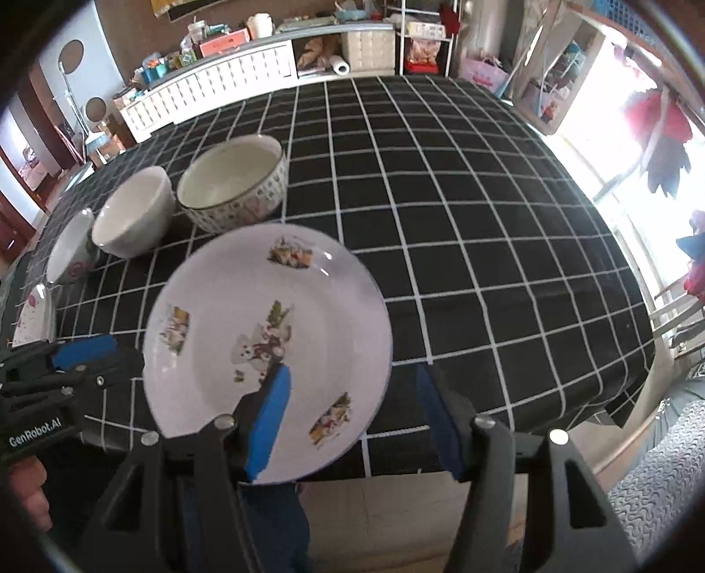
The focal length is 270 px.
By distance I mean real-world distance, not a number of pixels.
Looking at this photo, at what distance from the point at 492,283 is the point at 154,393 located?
27.6 centimetres

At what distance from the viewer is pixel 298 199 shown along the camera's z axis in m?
0.252

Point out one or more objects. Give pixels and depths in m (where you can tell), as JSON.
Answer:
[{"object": "white grid", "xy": [463, 212], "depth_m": 0.236}, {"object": "white cabinet", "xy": [229, 79]}]

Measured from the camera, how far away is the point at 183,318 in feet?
0.606

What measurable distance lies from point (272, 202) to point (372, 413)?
179 mm

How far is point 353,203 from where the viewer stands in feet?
0.805

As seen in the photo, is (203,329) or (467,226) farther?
(467,226)

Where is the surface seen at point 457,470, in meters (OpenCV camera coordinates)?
(0.030, 0.050, 0.063)

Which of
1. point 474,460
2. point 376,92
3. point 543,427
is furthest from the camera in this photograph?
point 376,92

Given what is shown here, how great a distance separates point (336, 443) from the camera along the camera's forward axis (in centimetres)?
13.3

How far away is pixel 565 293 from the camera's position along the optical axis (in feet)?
0.639

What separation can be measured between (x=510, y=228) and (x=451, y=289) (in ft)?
0.334

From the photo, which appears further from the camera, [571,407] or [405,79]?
[405,79]

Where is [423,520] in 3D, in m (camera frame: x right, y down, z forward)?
(0.180, 0.566, 0.499)

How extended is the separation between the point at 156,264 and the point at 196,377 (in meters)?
0.146

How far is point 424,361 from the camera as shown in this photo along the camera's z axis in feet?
0.593

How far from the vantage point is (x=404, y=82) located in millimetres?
383

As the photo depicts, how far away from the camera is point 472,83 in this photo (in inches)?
15.70
